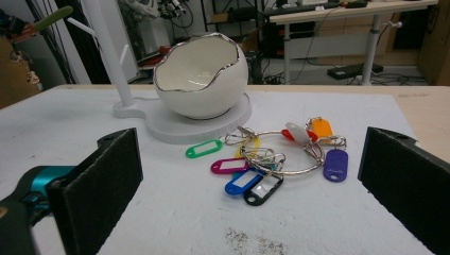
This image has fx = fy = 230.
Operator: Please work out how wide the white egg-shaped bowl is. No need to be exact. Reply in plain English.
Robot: Approximately 124 mm.
